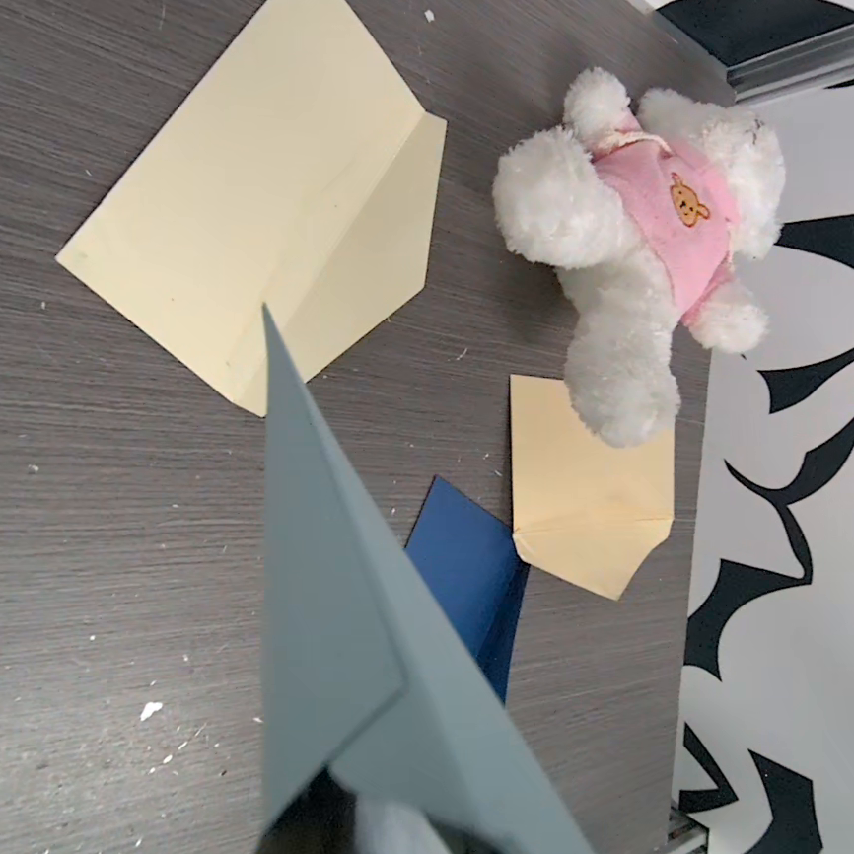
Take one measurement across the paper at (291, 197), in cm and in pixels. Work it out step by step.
True size ≈ 15.2 cm
Edges: (180, 107), (412, 296)
Apparent size = √((412 − 180)² + (296 − 107)²) = 299 px
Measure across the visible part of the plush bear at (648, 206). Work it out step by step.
True size ≈ 20.6 cm
Edges: (592, 69), (705, 346)
Apparent size = √((705 − 592)² + (346 − 69)²) = 299 px
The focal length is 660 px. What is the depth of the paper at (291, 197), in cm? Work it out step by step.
Distance from the camera = focal length × true size ÷ apparent size = 660 × 15.2 ÷ 299 = 33.6 cm
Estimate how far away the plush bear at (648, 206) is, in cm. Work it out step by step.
Distance from the camera = focal length × true size ÷ apparent size = 660 × 20.6 ÷ 299 = 45.5 cm
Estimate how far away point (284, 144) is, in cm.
37.2
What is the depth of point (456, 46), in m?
0.45
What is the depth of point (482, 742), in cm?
7.5
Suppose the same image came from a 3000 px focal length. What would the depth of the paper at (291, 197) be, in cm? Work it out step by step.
Distance from the camera = focal length × true size ÷ apparent size = 3000 × 15.2 ÷ 299 = 152.5 cm
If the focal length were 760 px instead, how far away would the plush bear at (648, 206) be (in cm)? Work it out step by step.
Distance from the camera = focal length × true size ÷ apparent size = 760 × 20.6 ÷ 299 = 52.4 cm
